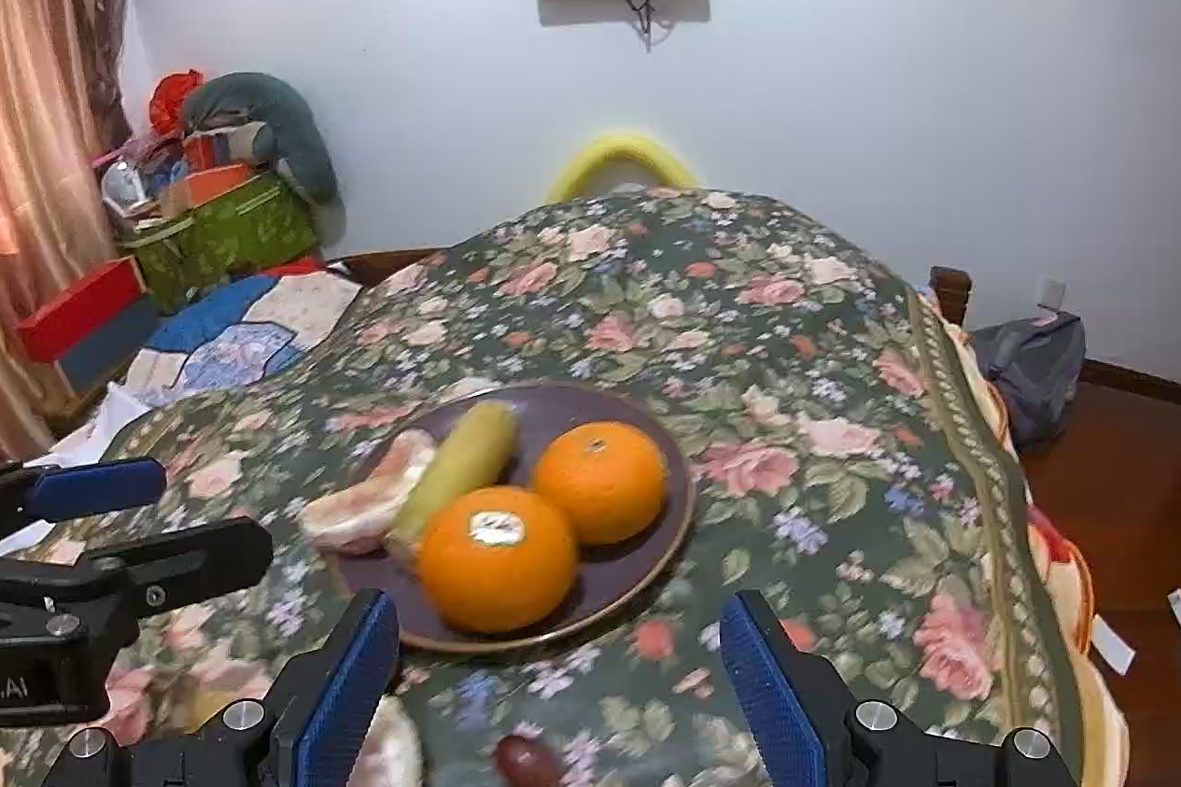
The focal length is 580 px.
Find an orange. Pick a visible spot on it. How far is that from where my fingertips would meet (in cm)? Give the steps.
Where the fingertips would meet: pixel (559, 618), depth ≈ 12.9 cm
Orange: pixel (497, 557), depth ≈ 21.7 cm
Ahead = object depth - fingertip depth = 21.7 - 12.9 = 8.8 cm
Right of the fingertips ≈ -2.3 cm
Down from the fingertips ≈ 0.1 cm
Straight-line distance = sqrt(ahead^2 + right^2 + down^2) = sqrt(8.8^2 + (-2.3)^2 + 0.1^2) = 9.1 cm
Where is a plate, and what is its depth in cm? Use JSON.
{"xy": [611, 574], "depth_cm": 26.1}
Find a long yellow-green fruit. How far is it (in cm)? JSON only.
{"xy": [476, 452], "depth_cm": 30.6}
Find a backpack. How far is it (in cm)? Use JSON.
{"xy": [1031, 359], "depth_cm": 97.4}
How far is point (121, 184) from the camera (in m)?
1.317
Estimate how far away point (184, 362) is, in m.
0.856
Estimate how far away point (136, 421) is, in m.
0.457
